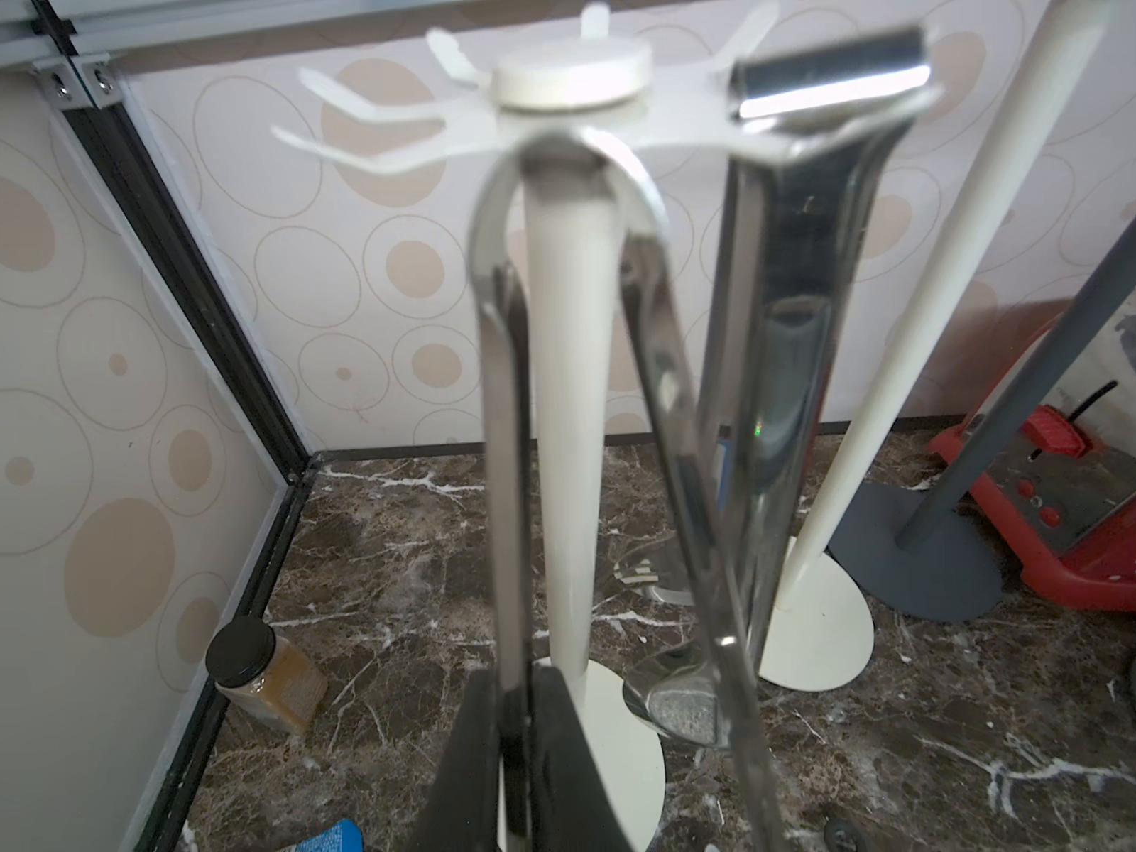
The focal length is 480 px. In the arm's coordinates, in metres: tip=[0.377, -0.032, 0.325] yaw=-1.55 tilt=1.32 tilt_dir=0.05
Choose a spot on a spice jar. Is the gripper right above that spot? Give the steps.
Spice jar: pixel (265, 679)
Where the gripper would land: (514, 694)
Offset right in the picture ~ -0.196 m
Offset up in the picture ~ 0.101 m
Picture right, in the arm's axes = (cos(yaw), sin(yaw)) = (cos(-1.55), sin(-1.55)) = (0.021, -1.000)
Picture up, in the arm's axes = (-sin(yaw), cos(yaw)) = (1.000, 0.021)
Move = offset right * picture right + offset up * picture up = -0.196 * (0.021, -1.000) + 0.101 * (1.000, 0.021) = (0.097, 0.198) m
Goal = tip + move = (0.377, -0.032) + (0.097, 0.198) = (0.474, 0.166) m
Length of the move = sqrt(0.097**2 + 0.198**2) = 0.220 m
Lined up (within 0.02 m)? 0.220 >= 0.02, so no
